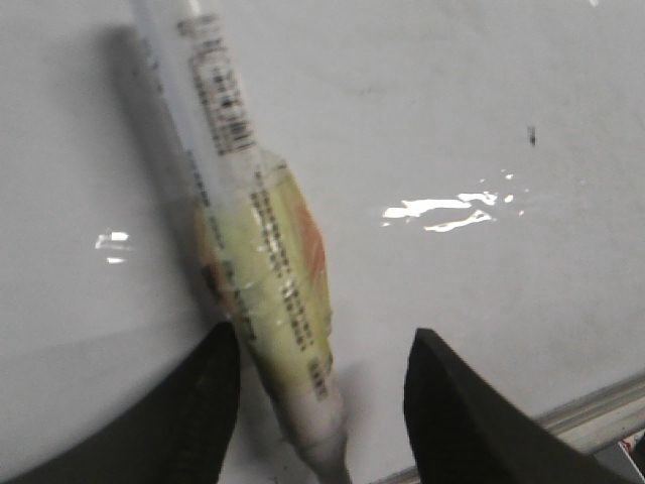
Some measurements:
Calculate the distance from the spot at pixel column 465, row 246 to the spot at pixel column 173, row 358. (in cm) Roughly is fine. 9 cm
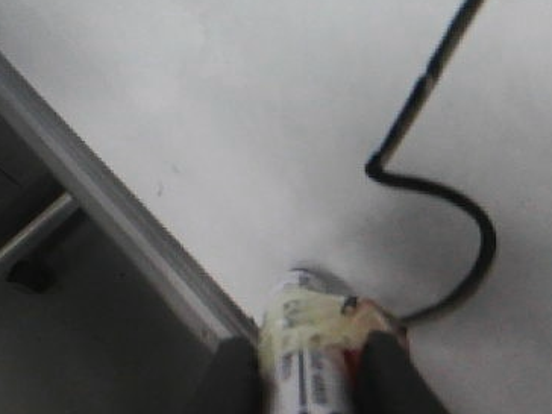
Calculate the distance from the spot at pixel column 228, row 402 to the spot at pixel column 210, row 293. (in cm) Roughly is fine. 14 cm
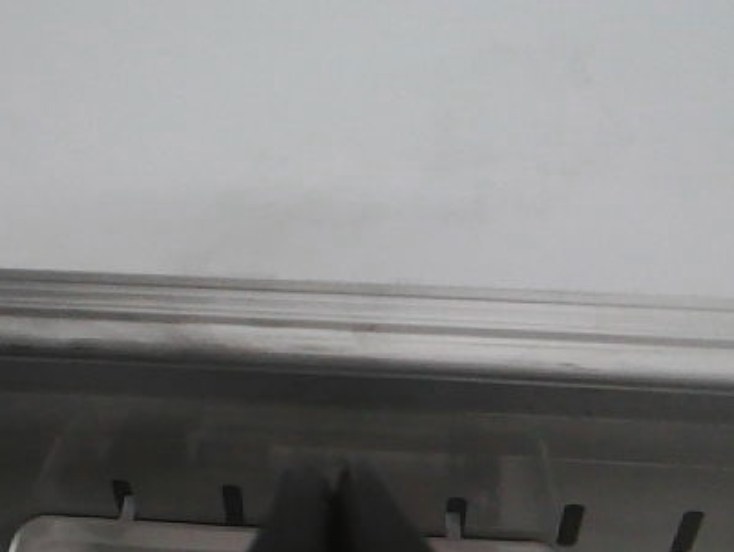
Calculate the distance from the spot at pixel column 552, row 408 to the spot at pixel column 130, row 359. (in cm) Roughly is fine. 10 cm
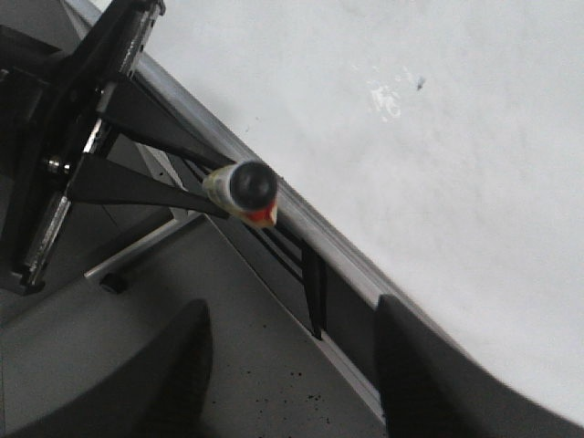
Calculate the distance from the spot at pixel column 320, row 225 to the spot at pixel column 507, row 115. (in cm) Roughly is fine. 12 cm
